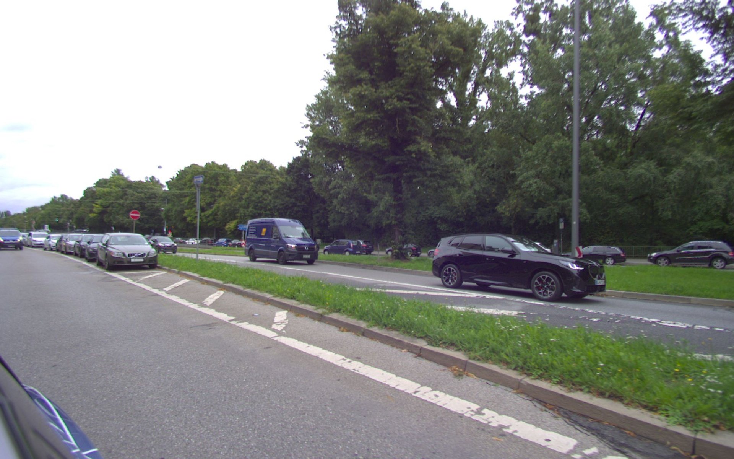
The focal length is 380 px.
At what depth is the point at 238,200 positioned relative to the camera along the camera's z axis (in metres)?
76.6

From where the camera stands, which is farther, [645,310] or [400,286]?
[400,286]

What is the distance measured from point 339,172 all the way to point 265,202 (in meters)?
18.7

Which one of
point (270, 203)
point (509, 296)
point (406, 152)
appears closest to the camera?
point (509, 296)

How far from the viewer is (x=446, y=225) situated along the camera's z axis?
47.4 m

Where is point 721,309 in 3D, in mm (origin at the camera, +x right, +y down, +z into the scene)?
(7936, 1730, 8404)

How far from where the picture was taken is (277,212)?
6237cm

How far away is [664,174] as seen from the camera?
110 ft

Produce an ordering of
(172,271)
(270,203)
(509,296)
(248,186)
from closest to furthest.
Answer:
(509,296), (172,271), (270,203), (248,186)

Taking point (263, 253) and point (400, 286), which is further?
point (263, 253)

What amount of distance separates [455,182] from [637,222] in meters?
24.6

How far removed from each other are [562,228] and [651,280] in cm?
2793

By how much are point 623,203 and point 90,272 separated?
3881 cm

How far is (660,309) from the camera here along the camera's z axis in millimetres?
8034

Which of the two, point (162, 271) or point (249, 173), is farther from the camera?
point (249, 173)

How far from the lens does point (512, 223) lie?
43715 mm

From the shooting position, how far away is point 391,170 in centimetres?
2126

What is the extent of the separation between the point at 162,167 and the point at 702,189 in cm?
5352

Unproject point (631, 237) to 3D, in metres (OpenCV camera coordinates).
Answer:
(24.69, 0.80, 34.88)

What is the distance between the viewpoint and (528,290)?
9.41 meters

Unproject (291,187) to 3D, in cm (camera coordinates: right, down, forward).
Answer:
(-1122, -625, 6128)

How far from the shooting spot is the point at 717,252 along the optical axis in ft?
81.2

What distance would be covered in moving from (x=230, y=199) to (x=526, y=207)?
187 feet
